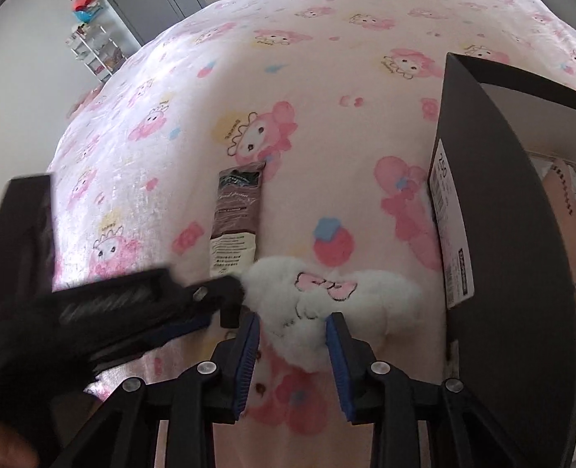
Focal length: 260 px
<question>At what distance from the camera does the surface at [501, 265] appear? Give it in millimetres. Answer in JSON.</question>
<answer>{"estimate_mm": 71}</answer>
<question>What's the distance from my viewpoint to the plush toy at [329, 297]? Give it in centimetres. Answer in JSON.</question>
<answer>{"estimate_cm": 11.8}</answer>
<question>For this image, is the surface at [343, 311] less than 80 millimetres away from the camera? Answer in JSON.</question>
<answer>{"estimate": false}</answer>
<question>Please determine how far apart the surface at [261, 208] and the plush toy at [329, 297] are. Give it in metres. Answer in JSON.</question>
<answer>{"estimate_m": 0.098}</answer>
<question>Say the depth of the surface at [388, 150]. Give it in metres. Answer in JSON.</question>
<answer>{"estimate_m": 0.183}</answer>
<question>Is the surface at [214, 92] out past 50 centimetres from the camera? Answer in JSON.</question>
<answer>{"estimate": false}</answer>
